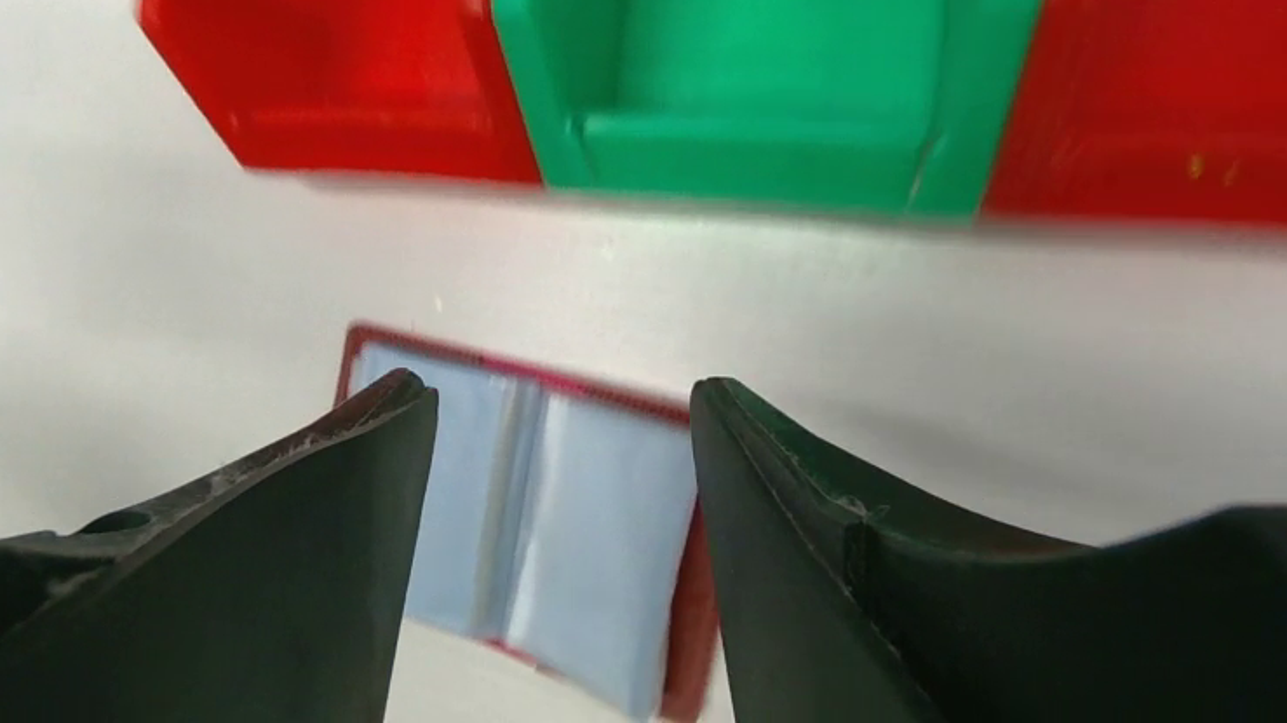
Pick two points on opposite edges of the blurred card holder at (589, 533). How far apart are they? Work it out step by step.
True size ≈ 10.0 cm
Edges: (474, 638), (543, 368)
Size in the image = √((543 - 474)² + (638 - 368)²) = 279 px
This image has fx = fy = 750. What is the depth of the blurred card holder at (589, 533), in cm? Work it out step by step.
Depth = focal length × true size / size in the image = 750 × 10.0 / 279 = 26.9 cm
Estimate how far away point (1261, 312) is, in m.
0.197
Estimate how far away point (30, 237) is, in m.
0.357
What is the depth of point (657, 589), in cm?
25.0
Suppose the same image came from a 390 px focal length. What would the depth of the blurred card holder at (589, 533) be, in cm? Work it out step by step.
Depth = focal length × true size / size in the image = 390 × 10.0 / 279 = 14.0 cm
